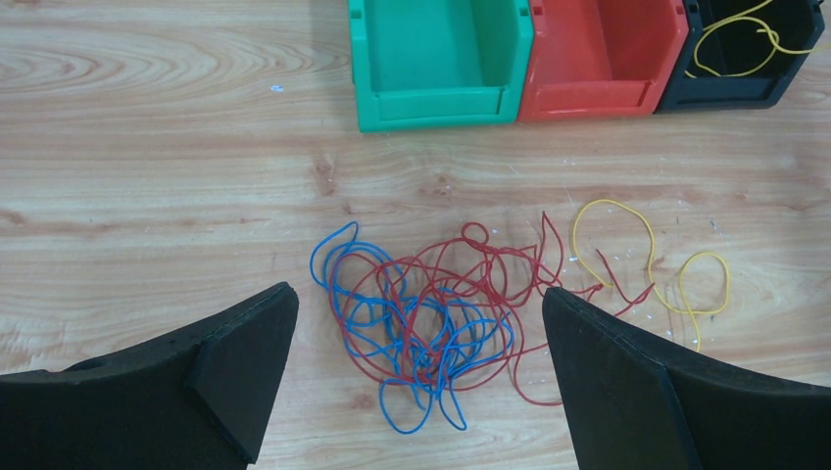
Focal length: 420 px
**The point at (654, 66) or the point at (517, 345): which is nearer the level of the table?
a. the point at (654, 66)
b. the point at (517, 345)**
b

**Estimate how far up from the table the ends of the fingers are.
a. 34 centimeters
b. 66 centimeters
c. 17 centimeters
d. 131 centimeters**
c

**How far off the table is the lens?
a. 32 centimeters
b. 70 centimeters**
a

